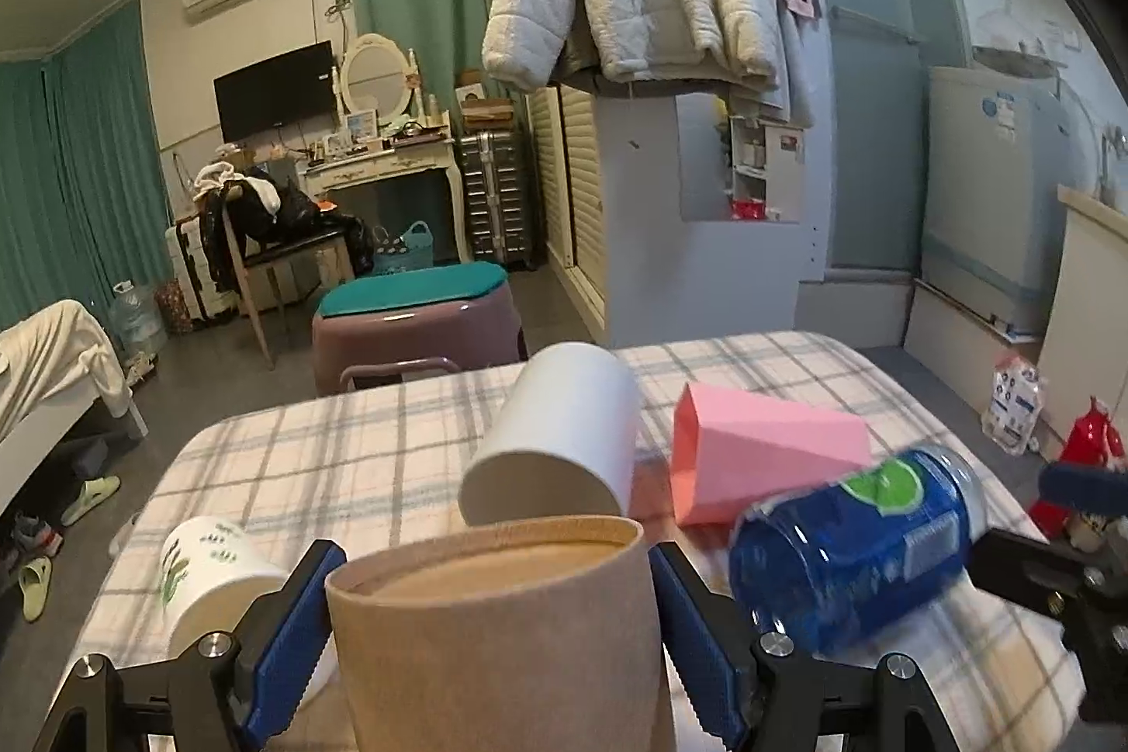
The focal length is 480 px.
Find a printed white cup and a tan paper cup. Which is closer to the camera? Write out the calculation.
Printed white cup: pixel (558, 448), depth ≈ 17.2 cm
Tan paper cup: pixel (502, 658), depth ≈ 7.4 cm
Comparison: 7.4 < 17.2
Closer to the camera: tan paper cup
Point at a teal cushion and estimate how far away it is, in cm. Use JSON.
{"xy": [450, 283], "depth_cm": 72.8}
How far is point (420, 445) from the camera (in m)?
0.301
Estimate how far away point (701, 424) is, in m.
0.183
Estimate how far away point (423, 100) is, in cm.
203.3
